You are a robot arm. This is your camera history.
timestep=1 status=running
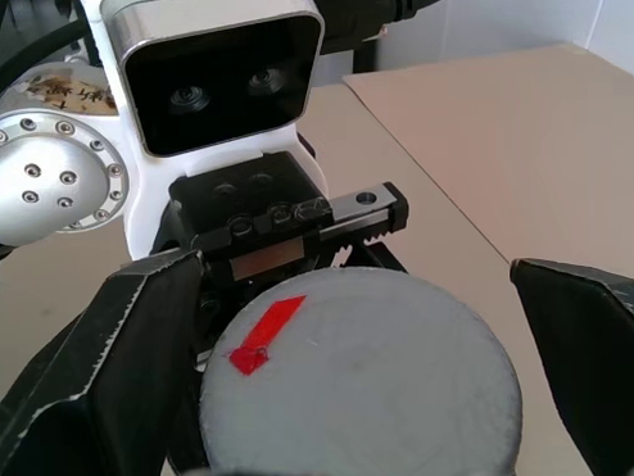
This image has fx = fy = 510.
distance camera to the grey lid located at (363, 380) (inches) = 3
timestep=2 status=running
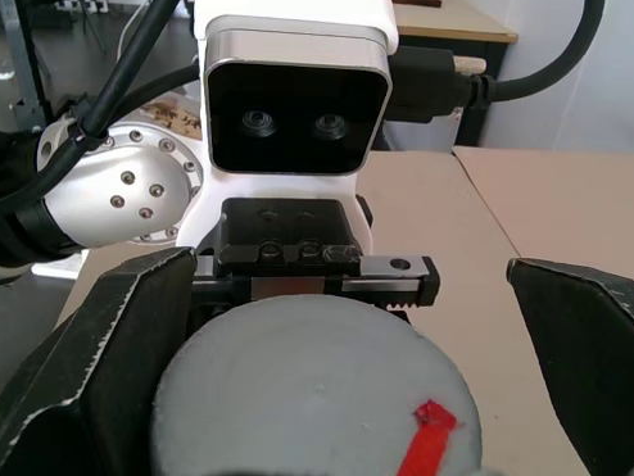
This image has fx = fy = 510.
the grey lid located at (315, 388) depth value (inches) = 3
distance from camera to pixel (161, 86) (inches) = 6
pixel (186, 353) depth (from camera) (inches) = 3
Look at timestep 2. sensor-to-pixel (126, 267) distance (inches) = 3
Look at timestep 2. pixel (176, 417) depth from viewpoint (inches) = 3
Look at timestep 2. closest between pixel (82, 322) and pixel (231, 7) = pixel (82, 322)
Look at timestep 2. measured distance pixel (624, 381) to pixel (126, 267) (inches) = 3
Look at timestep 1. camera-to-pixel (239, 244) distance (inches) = 5
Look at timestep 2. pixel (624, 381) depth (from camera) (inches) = 3
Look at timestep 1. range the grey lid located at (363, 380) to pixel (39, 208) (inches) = 6
